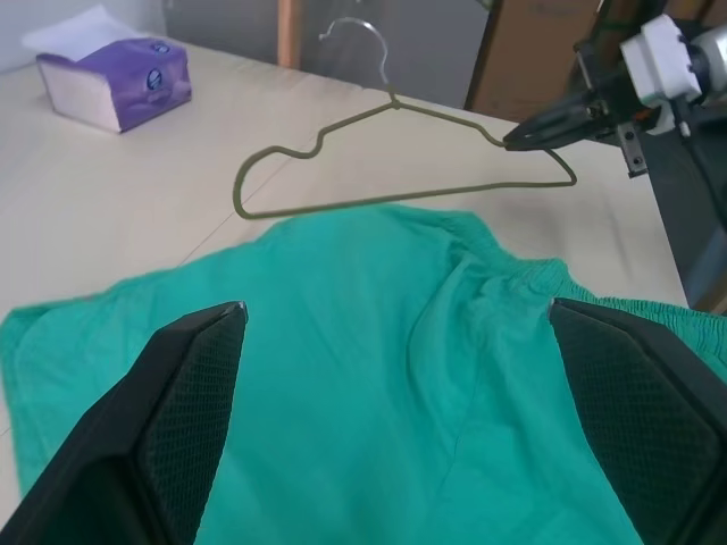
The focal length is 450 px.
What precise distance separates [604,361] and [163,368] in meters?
0.077

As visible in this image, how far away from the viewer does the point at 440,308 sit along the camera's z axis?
297mm

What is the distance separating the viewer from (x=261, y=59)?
2.472 ft

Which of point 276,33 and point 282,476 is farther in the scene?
point 276,33

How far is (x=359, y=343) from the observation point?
0.885 ft

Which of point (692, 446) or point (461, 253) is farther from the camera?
point (461, 253)

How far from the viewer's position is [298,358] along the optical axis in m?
0.261

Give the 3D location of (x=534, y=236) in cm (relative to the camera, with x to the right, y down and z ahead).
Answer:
(15.4, -3.5, 40.4)

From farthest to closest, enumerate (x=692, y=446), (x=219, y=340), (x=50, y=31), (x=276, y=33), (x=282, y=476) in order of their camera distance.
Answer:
(x=276, y=33)
(x=50, y=31)
(x=282, y=476)
(x=219, y=340)
(x=692, y=446)

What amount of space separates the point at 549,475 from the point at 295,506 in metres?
0.124

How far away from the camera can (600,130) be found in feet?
1.050

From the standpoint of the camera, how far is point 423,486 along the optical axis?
21.0 cm

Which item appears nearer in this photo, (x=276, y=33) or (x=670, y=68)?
(x=670, y=68)

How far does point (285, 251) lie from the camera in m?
0.330

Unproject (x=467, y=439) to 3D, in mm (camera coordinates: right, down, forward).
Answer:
(54, 86, 233)

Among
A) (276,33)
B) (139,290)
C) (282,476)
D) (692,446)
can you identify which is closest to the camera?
(692,446)

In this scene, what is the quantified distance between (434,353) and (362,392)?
0.167 feet

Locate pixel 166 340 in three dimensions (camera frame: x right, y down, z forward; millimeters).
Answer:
(-34, 11, 77)

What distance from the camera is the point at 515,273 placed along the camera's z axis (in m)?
0.334

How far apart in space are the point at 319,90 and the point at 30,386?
52.1 centimetres

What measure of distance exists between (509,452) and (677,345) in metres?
0.180

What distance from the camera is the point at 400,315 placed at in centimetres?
29.7

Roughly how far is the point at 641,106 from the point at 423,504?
282 millimetres
